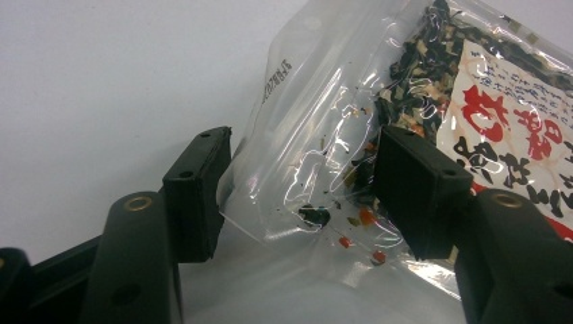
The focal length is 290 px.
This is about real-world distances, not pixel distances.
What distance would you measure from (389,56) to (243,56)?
2.62 inches

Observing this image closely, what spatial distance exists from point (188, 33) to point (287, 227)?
95mm

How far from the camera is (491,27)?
0.536 ft

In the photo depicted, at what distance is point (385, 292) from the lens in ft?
0.318

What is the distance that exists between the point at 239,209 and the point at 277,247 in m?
0.020

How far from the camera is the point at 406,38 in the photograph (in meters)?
0.142

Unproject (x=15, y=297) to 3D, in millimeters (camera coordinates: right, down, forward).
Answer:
(-51, 25, 55)

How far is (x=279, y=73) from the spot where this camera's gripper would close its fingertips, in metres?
0.033

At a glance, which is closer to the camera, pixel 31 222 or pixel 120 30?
pixel 31 222

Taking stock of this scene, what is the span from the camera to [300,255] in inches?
3.83

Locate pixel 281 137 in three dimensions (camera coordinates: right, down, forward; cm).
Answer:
(-0.2, -0.9, 10.5)

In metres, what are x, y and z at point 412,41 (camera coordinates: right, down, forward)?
(0.061, -0.059, 0.141)

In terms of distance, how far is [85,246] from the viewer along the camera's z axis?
65mm

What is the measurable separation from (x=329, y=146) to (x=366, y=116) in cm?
2.2

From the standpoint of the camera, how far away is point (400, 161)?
0.085m

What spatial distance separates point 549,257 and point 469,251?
0.58 inches

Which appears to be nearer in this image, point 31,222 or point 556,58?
point 31,222

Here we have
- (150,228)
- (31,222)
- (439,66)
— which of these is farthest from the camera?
(439,66)

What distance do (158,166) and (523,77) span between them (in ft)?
0.583

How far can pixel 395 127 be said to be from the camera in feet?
0.315

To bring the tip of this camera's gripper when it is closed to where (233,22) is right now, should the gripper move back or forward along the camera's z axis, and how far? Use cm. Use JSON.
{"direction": "forward", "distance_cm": 2.8}

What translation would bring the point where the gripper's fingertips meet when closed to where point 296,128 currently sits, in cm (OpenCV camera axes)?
(-0.1, -0.8, 0.1)

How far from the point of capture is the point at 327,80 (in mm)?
121

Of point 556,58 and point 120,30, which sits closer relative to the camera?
point 120,30

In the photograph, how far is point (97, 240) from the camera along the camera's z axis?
6.7 cm

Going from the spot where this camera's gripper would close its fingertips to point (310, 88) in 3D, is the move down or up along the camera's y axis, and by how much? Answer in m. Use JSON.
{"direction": "up", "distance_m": 0.025}

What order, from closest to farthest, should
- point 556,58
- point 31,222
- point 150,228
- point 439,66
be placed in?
1. point 150,228
2. point 31,222
3. point 439,66
4. point 556,58
